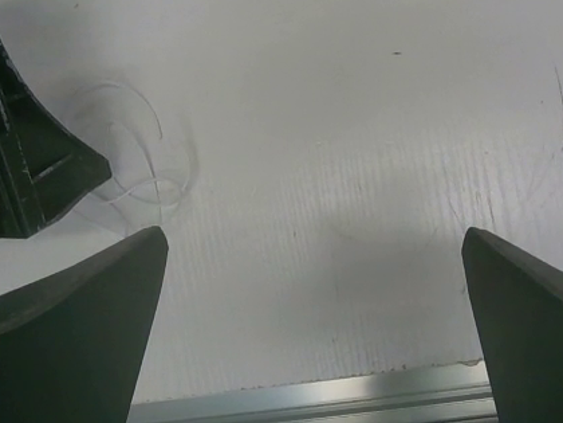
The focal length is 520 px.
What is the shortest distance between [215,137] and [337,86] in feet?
0.27

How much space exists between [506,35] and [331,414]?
240mm

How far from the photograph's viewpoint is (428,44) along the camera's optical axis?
0.989 ft

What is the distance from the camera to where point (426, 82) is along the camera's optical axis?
0.987 ft

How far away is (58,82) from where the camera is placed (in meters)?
0.36

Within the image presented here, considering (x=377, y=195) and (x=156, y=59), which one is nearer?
(x=377, y=195)

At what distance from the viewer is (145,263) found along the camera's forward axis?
0.14m

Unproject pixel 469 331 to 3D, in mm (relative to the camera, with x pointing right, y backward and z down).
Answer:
(106, -296, 66)

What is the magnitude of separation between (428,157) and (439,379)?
0.12 meters

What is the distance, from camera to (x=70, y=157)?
11.64 inches

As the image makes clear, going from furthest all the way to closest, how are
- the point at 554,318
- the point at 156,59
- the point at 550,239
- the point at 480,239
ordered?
the point at 156,59 > the point at 550,239 > the point at 480,239 > the point at 554,318

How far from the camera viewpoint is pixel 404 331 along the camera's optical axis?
0.30 metres

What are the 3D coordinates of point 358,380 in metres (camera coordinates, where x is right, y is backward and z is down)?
(0.045, -0.311, 0.096)

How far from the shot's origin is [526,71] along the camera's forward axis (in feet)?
0.95

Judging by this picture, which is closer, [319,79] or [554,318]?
[554,318]

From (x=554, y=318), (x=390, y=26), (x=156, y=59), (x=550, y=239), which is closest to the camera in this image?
(x=554, y=318)

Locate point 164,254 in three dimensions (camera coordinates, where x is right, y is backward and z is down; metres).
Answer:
(-0.034, -0.162, 0.012)

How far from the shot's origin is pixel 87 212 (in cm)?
34.9

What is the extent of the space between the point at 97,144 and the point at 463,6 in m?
0.24

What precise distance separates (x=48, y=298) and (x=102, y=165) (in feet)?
0.78

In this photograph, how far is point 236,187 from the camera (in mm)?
326

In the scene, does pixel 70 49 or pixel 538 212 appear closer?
pixel 538 212

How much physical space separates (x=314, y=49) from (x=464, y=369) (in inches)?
8.07
